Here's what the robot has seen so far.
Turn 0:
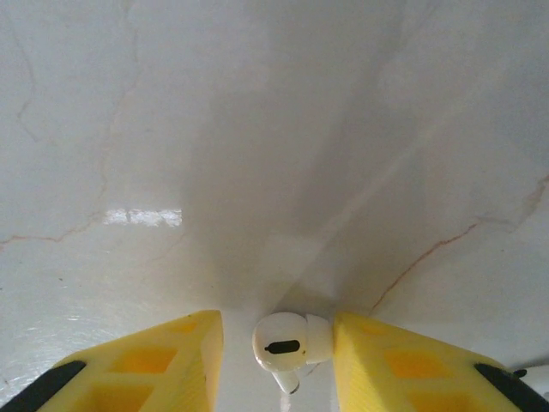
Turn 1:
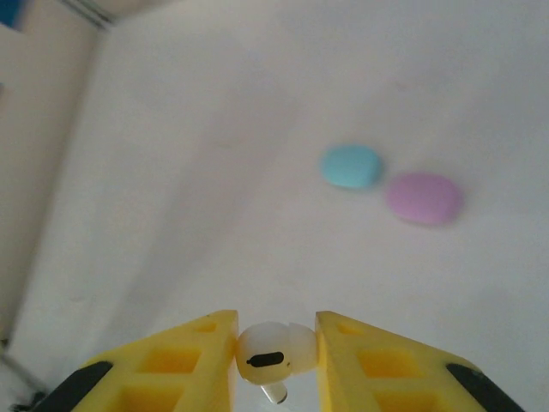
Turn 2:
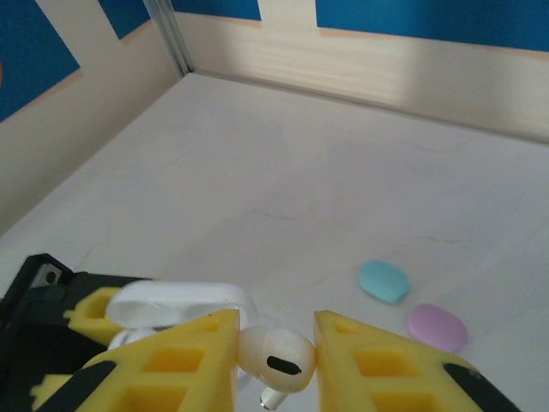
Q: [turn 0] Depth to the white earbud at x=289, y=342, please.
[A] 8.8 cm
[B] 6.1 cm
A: A
